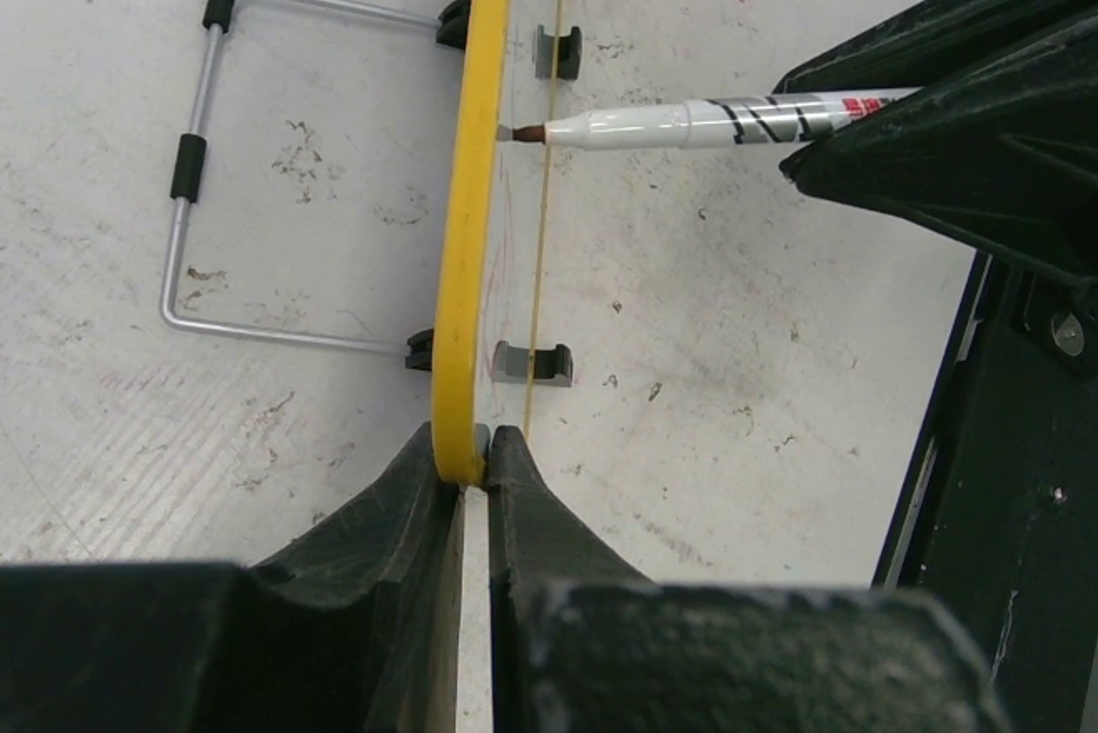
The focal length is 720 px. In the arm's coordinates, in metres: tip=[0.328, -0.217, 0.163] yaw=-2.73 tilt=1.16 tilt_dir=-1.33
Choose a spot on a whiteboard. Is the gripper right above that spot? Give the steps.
Whiteboard: at (476, 197)
Where the gripper would land: (351, 485)
Gap right in the image ~ -0.019 m, after correcting for the viewing angle (in raw pixels, the point is right of the landing spot)
Gap up in the image ~ 0.026 m
Image right, in the arm's axes = (cos(yaw), sin(yaw)) = (cos(-2.73), sin(-2.73)) = (-0.916, -0.400)
Image up, in the arm's axes = (-sin(yaw), cos(yaw)) = (0.400, -0.916)
Move = gap right * image right + gap up * image up = -0.019 * (-0.916, -0.400) + 0.026 * (0.400, -0.916) = (0.028, -0.016) m
New position = tip + move = (0.328, -0.217) + (0.028, -0.016) = (0.356, -0.233) m
Distance to move = sqrt(0.028**2 + (-0.016)**2) = 0.032 m
Lined up (within 0.02 m)? 0.032 >= 0.02, so no
